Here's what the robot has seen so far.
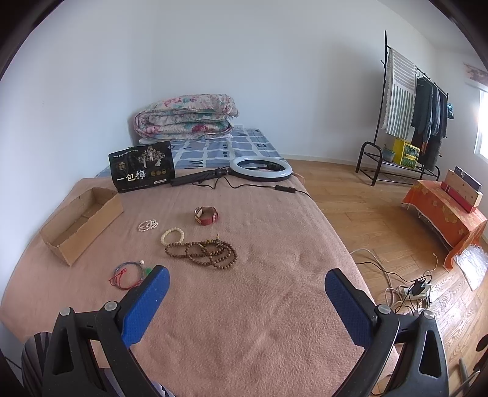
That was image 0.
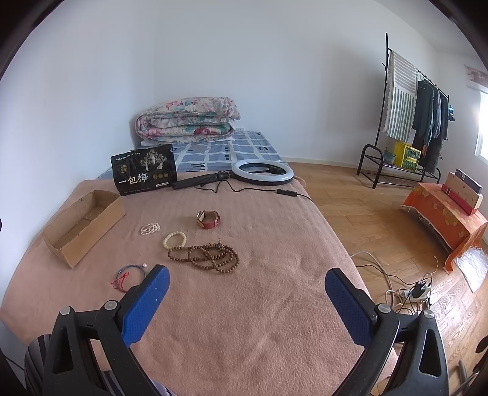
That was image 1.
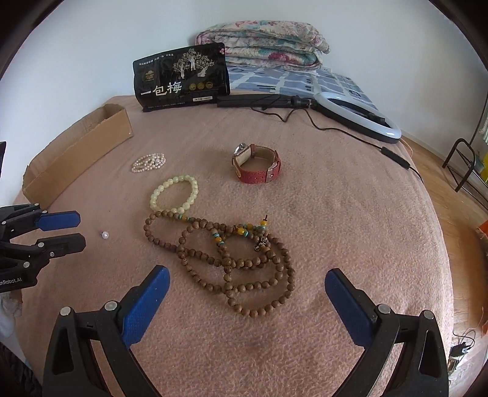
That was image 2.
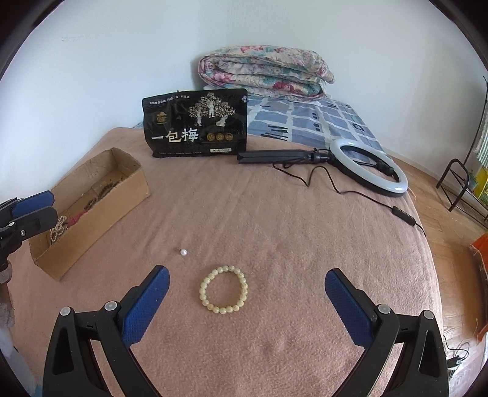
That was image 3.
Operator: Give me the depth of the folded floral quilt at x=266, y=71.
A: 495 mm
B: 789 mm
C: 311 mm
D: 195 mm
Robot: B
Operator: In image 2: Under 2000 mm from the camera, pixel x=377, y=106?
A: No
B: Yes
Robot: B
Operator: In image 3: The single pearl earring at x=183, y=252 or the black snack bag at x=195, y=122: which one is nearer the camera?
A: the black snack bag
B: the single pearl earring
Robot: B
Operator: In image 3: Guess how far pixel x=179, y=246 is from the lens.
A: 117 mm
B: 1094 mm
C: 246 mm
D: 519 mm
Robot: C
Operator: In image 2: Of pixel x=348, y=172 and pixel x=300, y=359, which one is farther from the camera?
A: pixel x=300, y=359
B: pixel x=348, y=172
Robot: B
